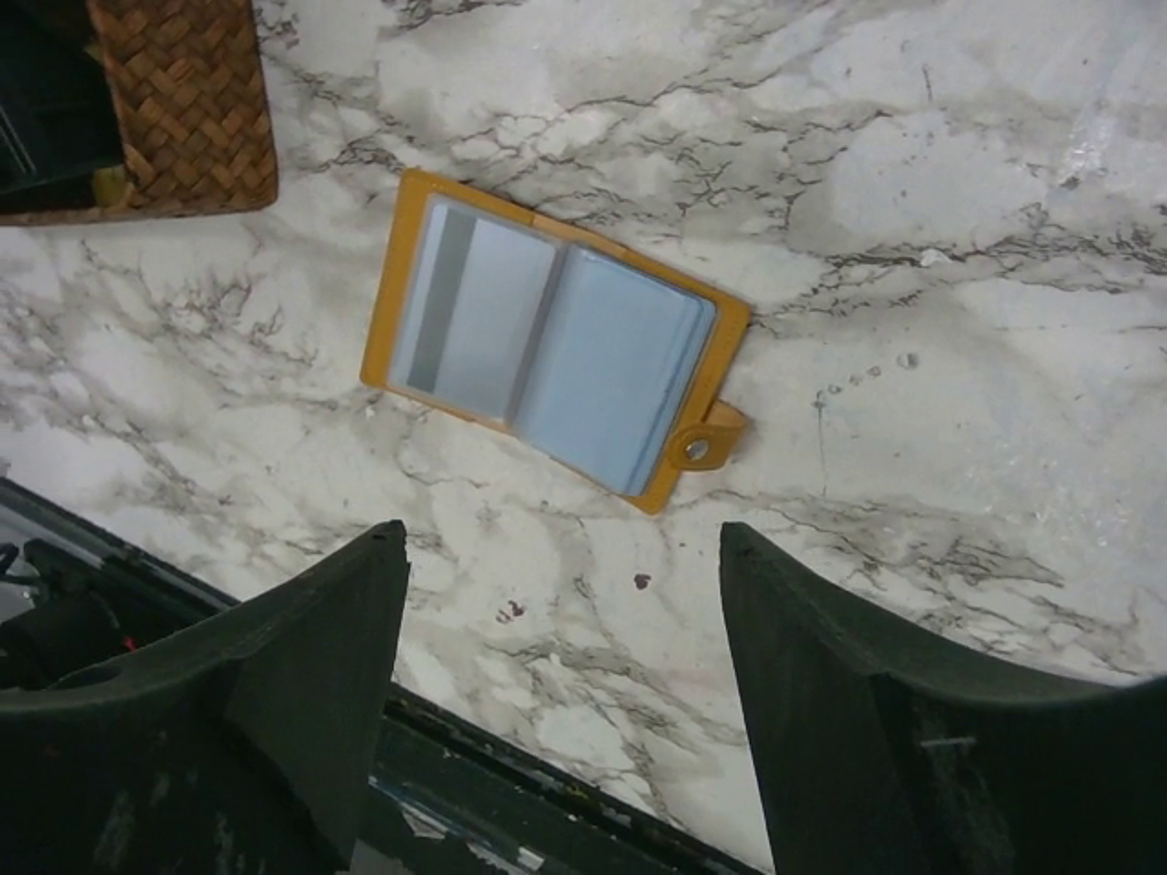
> Estimate the physical length of the card holder near (520,323) from the picture. Round it.
17 centimetres
> How wide must the gripper open to fit around the card holder near (520,323)? Round it.
10 centimetres
> If I'm looking through this camera, how far away is the card holder near (520,323)? Round it.
31 centimetres
